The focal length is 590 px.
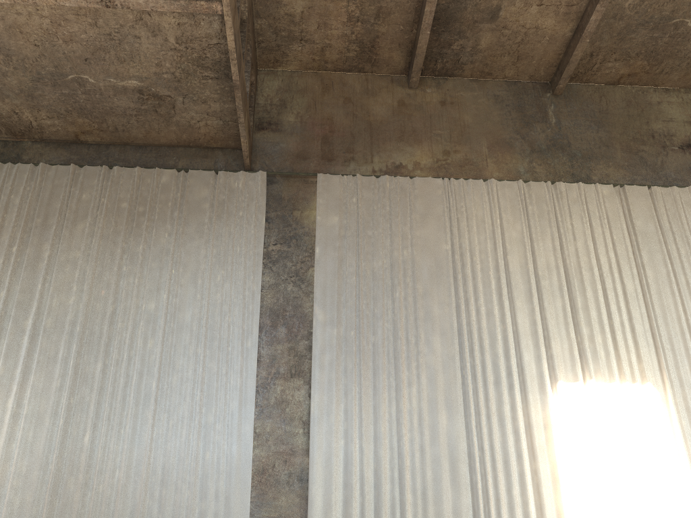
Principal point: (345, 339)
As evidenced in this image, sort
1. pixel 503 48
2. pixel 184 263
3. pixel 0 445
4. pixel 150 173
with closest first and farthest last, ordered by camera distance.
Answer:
pixel 0 445 < pixel 184 263 < pixel 150 173 < pixel 503 48

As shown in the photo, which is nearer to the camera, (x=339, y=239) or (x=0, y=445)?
(x=0, y=445)

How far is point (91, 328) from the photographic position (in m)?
9.99

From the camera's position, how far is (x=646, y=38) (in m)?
12.2

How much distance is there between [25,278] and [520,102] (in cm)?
1052

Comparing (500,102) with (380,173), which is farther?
(500,102)

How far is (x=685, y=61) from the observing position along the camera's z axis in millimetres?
12706

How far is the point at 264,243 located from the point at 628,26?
8533mm

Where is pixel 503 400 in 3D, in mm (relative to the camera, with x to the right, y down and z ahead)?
(2644, 1022, 9908)

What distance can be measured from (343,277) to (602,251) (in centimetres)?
500

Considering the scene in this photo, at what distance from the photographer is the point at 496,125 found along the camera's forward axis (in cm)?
1257

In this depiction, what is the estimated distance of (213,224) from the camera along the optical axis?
1090cm

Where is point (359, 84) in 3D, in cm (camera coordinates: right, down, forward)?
(30, -549, 1277)

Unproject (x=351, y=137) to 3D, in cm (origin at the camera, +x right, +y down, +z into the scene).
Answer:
(12, -415, 1219)

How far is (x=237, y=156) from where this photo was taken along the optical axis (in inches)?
464

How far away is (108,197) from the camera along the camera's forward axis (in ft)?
36.2

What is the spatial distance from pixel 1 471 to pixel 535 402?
8.49m

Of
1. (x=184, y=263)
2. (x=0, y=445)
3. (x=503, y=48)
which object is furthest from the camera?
(x=503, y=48)

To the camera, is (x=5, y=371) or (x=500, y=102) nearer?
(x=5, y=371)

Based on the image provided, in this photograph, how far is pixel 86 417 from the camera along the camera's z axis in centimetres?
937

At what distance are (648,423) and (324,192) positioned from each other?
707 cm

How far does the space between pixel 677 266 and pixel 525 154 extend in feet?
12.1

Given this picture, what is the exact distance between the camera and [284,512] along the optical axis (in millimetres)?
9149
